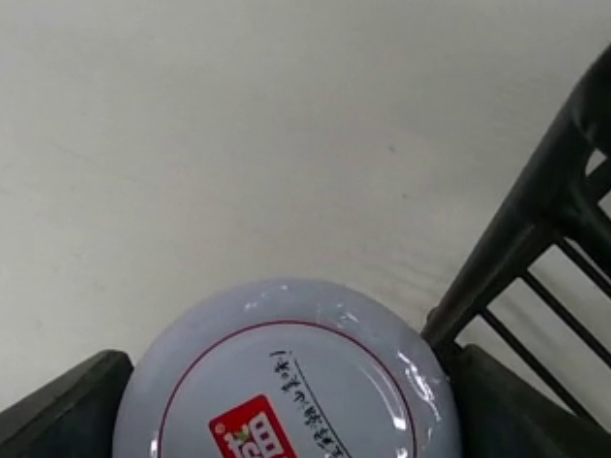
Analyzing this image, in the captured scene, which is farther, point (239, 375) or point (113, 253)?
point (113, 253)

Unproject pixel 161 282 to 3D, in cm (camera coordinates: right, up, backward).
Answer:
(-4.5, -1.7, -23.9)

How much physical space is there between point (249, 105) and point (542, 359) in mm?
122

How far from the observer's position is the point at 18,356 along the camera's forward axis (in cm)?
23.4

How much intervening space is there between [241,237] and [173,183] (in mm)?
29

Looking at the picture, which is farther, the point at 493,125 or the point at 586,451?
the point at 493,125

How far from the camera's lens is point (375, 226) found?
240mm

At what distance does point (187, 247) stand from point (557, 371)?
11.8cm

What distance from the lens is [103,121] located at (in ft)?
0.839

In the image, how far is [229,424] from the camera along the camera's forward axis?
12.3 cm

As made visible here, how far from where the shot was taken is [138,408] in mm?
126

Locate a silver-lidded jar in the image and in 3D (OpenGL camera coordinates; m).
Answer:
(288,457), at (-0.003, -0.037, -0.121)

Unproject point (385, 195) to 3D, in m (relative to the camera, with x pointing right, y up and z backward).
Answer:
(0.025, 0.010, -0.243)

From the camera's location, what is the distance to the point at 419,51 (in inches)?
10.11

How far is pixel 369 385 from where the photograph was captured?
0.124 metres

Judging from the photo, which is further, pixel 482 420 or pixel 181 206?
pixel 181 206

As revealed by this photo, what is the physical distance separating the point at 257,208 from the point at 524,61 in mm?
101

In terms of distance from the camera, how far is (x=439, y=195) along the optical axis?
242 millimetres
